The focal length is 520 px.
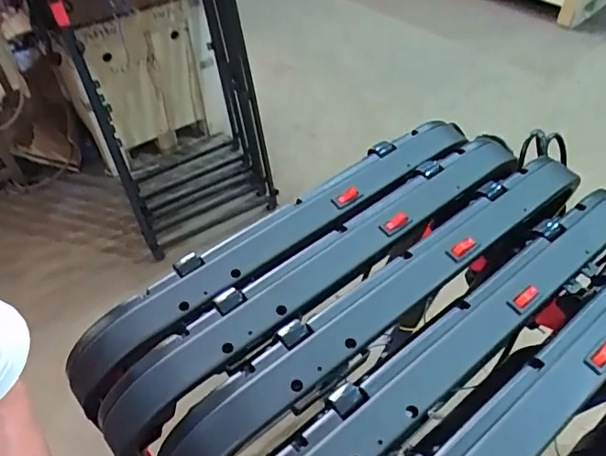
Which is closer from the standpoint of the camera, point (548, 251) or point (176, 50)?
point (548, 251)

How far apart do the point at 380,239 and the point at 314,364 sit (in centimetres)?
13.4

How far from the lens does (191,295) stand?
42.3 cm

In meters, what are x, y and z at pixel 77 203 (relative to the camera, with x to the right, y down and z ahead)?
(-0.885, -0.097, 2.036)

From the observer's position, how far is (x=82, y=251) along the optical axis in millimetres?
1907

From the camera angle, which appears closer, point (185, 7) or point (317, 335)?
point (317, 335)

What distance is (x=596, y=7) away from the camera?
210.8 cm

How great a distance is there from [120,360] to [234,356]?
10.5 cm

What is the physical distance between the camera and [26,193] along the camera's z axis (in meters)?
2.111

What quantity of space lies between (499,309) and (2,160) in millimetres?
2183

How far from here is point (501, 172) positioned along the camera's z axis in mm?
504

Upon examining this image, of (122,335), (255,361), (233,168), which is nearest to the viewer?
(255,361)

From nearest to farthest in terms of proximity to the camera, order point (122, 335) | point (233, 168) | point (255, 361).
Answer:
point (255, 361) → point (122, 335) → point (233, 168)

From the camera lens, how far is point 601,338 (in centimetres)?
37.5

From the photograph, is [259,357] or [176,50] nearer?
[259,357]

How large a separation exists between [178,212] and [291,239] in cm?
165.1

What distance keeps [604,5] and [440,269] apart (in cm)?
222.8

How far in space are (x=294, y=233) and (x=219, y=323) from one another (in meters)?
0.112

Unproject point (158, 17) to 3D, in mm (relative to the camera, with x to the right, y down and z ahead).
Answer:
(-561, -814, 2013)

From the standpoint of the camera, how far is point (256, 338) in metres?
0.389

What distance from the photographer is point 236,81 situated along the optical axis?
1991 mm

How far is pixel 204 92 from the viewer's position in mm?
2274

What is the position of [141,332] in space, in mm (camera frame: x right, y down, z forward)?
(-130, 84, 417)
